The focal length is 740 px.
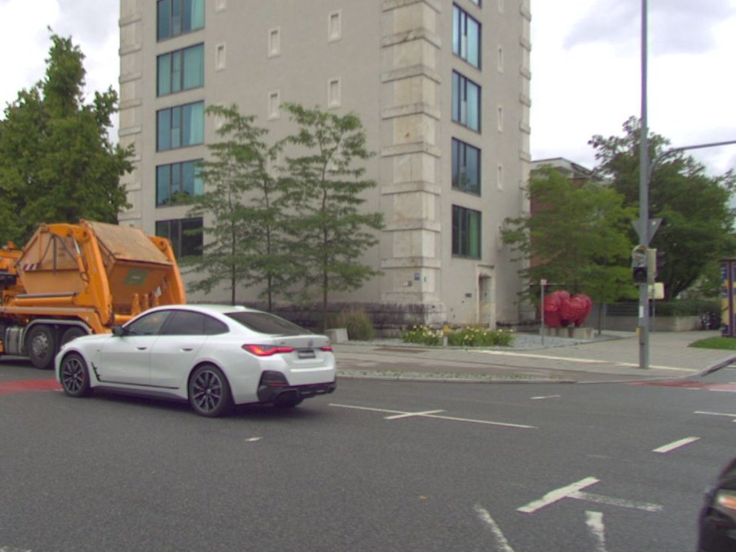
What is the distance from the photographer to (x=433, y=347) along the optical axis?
83.8 feet

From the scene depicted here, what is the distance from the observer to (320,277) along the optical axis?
28.5 meters

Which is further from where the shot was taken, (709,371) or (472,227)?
(472,227)

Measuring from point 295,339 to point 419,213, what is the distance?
70.4 feet

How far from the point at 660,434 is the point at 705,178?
45.6 m

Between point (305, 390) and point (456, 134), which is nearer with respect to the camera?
point (305, 390)

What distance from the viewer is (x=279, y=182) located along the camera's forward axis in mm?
27789

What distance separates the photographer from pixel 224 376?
9169 millimetres

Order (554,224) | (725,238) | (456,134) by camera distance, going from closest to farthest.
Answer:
1. (456,134)
2. (554,224)
3. (725,238)

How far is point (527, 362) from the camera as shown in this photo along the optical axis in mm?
22326

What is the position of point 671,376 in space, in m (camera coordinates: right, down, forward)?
(7.33, 2.43, 19.88)

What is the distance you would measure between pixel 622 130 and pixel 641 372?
38265mm

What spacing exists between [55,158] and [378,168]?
43.3ft

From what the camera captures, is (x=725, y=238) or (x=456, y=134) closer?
(x=456, y=134)

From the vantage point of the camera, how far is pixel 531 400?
13139 mm

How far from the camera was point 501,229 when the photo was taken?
37.6 metres

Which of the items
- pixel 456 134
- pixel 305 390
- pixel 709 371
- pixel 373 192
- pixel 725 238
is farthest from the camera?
pixel 725 238

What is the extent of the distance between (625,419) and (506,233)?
2614 cm

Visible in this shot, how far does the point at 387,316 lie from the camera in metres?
30.2

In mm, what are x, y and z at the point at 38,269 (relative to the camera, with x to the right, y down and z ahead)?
(-7741, -171, 16500)

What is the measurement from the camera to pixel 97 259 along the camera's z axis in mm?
15518

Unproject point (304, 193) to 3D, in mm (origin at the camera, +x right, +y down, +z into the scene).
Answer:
(-2577, -3235, 29986)

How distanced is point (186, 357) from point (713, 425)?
6.90 metres
